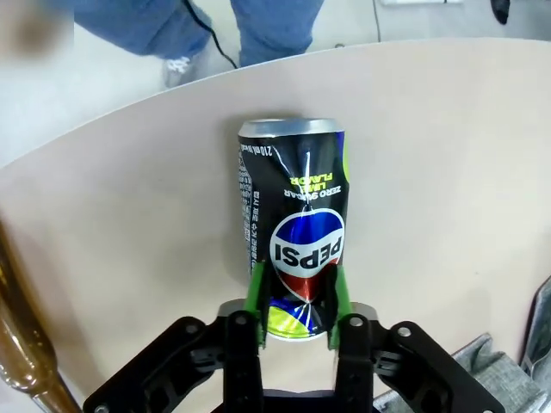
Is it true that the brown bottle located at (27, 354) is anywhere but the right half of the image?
yes
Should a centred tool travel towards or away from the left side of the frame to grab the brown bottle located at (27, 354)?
towards
